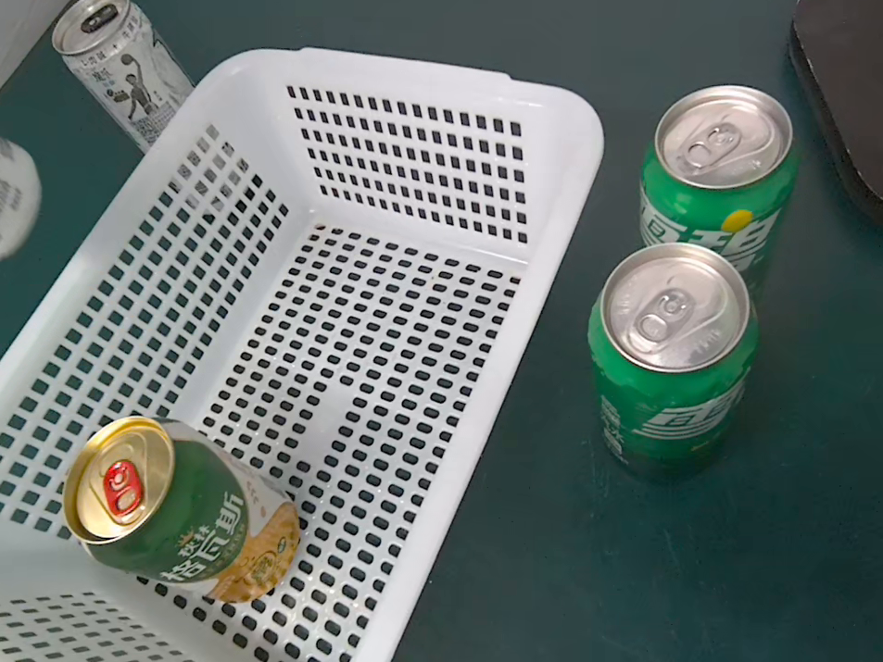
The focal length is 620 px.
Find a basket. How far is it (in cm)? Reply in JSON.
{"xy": [298, 293], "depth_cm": 44.8}
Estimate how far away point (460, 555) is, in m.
0.344
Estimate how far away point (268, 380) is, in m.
0.422
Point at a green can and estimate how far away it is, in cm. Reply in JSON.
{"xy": [669, 328], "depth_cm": 24.9}
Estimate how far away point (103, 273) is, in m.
0.362
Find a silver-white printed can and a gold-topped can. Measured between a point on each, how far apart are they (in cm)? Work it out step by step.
Silver-white printed can: at (113, 50), depth: about 39.5 cm
Gold-topped can: at (169, 513), depth: about 26.7 cm
Offset in the image plane: about 26.4 cm
Depth offset = 39.5 - 26.7 = 12.8 cm
Distance = sqrt(offset in the image plane^2 + depth offset^2) = sqrt(26.4^2 + 12.8^2) = 29.3 cm
